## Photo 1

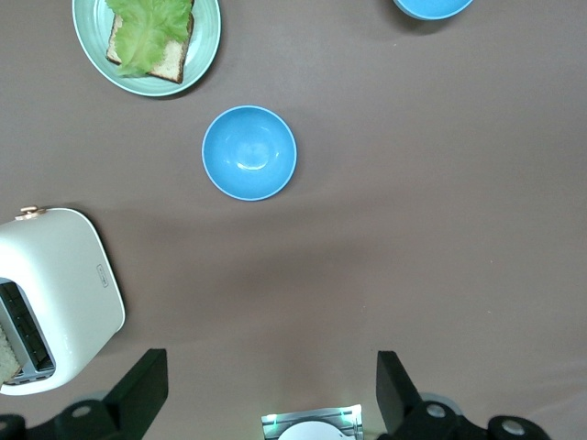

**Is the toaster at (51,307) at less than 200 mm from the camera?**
Nope

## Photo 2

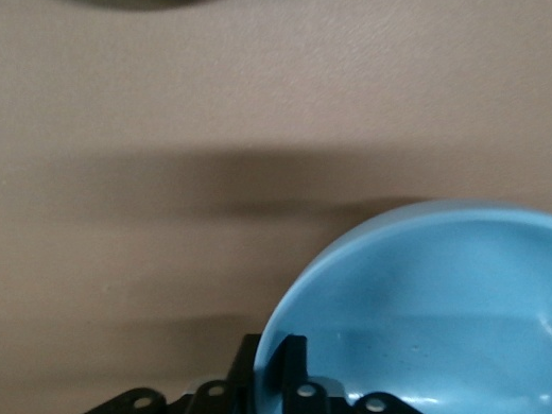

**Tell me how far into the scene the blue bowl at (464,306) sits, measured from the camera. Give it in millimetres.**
168 mm

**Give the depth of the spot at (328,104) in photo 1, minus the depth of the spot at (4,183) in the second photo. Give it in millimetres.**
366 mm

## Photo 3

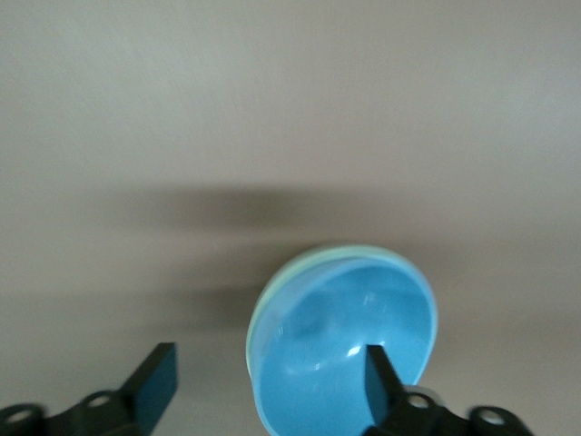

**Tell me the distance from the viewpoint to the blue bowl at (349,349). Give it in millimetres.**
242 mm

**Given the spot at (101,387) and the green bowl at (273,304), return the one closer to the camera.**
The green bowl at (273,304)

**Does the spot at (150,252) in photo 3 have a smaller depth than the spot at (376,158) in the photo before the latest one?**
Nope

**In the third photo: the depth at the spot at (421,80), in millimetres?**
257 mm

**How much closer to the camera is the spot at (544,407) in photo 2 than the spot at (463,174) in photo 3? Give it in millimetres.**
128 mm

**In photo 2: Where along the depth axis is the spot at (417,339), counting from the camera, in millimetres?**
174 mm

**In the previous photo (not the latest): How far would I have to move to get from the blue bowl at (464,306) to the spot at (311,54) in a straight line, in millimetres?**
119 mm

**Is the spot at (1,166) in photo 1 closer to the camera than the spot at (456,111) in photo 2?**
Nope

